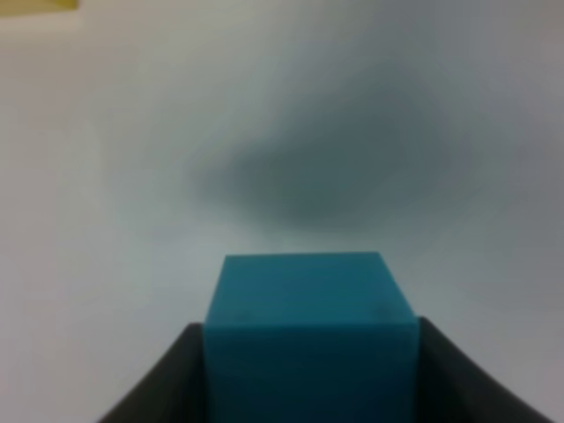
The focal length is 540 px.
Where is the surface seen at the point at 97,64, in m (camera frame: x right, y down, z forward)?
(-0.070, -0.055, 0.203)

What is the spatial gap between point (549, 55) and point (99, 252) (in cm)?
18.7

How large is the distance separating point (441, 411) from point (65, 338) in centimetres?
17.3

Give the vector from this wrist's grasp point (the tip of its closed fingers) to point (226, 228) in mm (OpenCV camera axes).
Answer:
(-26, -23, 93)

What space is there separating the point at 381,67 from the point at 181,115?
77 millimetres

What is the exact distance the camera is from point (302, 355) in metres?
0.109

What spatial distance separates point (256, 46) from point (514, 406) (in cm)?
15.6

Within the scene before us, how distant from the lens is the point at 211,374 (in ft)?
0.356

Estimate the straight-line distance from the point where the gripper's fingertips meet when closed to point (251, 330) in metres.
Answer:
0.017

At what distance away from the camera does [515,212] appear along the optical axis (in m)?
0.209

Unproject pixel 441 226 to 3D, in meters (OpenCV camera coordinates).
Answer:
(0.062, 0.005, 0.211)

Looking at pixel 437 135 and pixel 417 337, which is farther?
pixel 437 135

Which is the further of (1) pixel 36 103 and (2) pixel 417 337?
(1) pixel 36 103

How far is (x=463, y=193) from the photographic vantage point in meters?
0.208

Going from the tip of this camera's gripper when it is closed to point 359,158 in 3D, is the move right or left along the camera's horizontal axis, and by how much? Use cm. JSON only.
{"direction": "right", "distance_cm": 2.7}

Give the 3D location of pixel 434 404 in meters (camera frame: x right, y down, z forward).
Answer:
(0.029, 0.037, 0.103)

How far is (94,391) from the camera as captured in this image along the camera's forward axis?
0.748 ft

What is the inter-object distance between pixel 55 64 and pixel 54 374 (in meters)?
0.126

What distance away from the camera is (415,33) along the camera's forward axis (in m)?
0.198

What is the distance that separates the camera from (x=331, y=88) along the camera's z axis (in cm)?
20.2

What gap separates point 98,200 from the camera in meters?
0.213

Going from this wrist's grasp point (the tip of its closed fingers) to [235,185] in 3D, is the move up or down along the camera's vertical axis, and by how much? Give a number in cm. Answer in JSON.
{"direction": "up", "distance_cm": 4.0}

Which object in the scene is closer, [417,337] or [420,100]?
[417,337]

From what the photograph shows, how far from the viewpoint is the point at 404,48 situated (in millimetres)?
199
